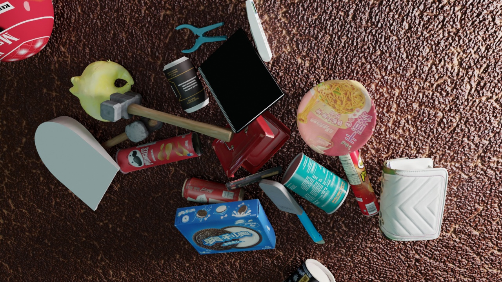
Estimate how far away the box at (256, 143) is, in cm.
92.2
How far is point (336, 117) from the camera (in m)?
0.82
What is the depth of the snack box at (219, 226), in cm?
101.2
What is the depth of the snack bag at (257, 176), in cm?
95.0
